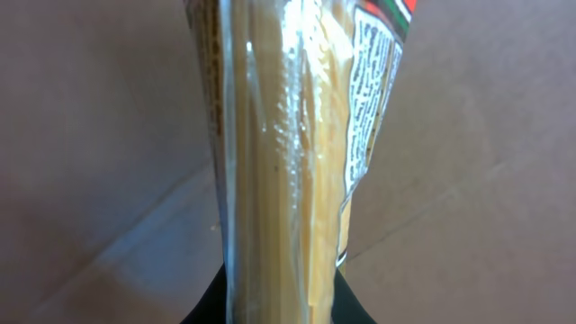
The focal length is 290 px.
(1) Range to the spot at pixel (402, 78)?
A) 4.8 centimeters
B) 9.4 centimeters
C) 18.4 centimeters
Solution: C) 18.4 centimeters
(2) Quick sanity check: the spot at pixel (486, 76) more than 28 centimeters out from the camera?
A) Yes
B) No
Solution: B) No
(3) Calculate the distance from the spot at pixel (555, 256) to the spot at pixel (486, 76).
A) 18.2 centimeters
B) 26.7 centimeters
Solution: A) 18.2 centimeters
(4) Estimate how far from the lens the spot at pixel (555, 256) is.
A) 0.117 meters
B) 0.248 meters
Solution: B) 0.248 meters
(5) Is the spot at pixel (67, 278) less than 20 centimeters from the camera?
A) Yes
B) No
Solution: B) No
